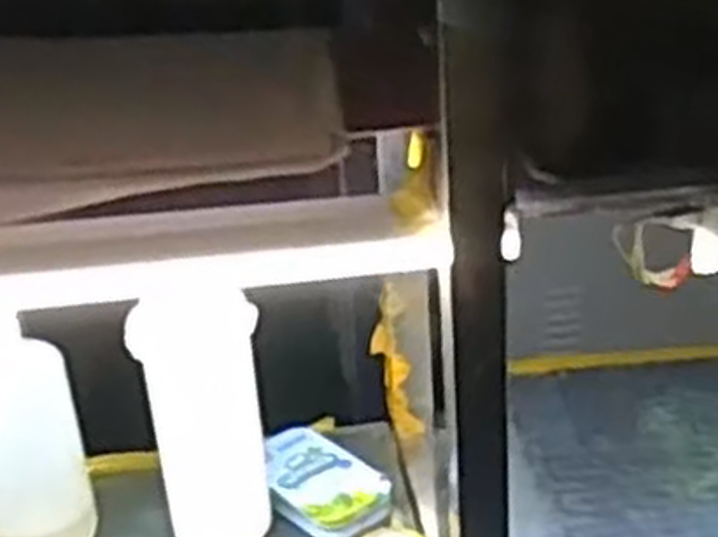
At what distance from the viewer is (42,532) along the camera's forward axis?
0.83 meters

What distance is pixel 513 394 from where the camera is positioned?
1.00 metres

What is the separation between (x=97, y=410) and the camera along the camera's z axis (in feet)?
2.70

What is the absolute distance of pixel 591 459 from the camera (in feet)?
3.04

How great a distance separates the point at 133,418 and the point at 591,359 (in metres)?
0.43

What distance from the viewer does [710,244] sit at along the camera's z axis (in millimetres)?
619

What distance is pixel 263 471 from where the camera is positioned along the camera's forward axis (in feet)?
2.74

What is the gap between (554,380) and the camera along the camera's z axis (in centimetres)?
104.2

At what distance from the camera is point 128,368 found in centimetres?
81.6

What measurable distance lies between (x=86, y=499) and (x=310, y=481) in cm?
14.4

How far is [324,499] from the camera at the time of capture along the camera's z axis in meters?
0.85

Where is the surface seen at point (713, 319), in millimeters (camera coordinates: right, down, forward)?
(522, 73, 1838)

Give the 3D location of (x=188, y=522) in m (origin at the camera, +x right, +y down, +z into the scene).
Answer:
(-0.110, 0.166, 0.834)

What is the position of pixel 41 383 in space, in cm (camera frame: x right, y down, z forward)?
(-19.3, 7.3, 80.7)

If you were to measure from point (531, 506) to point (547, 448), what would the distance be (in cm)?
8.3
